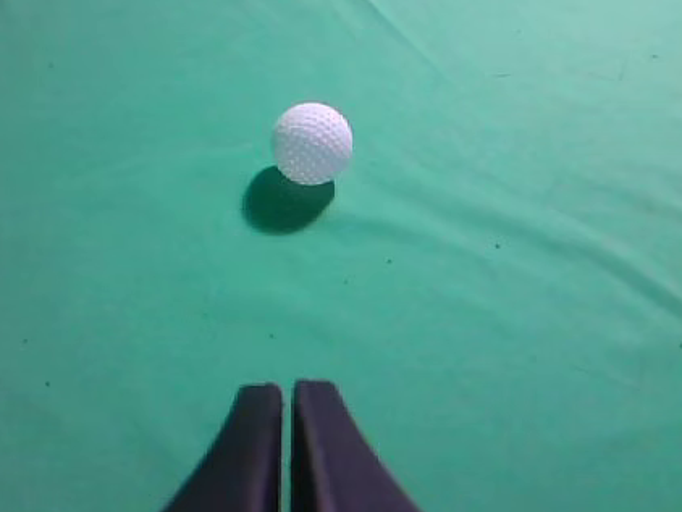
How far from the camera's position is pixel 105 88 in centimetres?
43.4

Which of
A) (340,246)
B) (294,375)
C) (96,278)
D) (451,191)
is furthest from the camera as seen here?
(451,191)

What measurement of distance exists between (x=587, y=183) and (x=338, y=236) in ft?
0.448

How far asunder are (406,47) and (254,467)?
16.98 inches

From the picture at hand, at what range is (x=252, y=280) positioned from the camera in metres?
0.351

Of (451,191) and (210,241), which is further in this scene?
(451,191)

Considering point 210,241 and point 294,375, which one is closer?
point 294,375

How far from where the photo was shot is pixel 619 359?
1.128 ft

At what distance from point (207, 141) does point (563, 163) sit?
0.613 feet

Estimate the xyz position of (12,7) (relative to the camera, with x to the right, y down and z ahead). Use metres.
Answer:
(-0.205, -0.155, 0.480)

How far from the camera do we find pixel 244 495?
8.5 centimetres

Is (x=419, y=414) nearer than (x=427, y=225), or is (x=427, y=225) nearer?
(x=419, y=414)

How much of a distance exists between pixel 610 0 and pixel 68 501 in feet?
1.531

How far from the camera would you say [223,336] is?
329mm

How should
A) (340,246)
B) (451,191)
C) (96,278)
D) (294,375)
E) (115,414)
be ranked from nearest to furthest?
(115,414), (294,375), (96,278), (340,246), (451,191)

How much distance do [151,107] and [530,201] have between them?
0.206 metres

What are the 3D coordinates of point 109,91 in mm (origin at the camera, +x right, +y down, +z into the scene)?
(-129, -92, 433)

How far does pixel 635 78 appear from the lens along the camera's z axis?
48.8 centimetres

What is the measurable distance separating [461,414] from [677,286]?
12.9 centimetres

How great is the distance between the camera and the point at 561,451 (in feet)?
1.022

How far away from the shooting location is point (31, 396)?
300mm

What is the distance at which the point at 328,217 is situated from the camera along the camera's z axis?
0.383 m

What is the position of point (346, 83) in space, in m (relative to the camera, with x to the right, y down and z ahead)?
(0.003, -0.100, 0.459)
